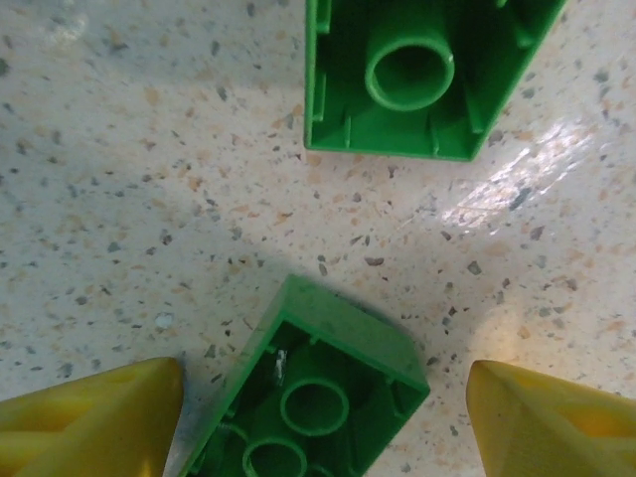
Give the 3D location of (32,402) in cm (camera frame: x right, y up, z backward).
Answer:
(-5.1, -2.9, -6.8)

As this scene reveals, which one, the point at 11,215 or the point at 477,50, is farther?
the point at 11,215

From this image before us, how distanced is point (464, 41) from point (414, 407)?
2.65 inches

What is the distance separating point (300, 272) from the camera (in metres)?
0.088

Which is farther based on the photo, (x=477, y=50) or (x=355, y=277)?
(x=355, y=277)

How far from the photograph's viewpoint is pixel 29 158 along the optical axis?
0.082m

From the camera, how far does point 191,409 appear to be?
0.099 metres

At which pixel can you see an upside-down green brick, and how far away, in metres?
(309, 398), 0.080 metres

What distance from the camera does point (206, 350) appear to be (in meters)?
0.094

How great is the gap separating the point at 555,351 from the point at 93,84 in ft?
0.391

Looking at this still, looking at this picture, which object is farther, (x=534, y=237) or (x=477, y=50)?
(x=534, y=237)

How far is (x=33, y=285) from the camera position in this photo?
90 millimetres

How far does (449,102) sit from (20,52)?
84 millimetres

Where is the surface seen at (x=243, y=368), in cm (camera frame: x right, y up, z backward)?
(-1.4, -2.5, -7.3)

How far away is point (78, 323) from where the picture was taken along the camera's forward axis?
0.093m

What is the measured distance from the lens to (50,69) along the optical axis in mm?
77

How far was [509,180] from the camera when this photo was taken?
0.268 feet

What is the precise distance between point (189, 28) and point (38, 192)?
4.9 centimetres
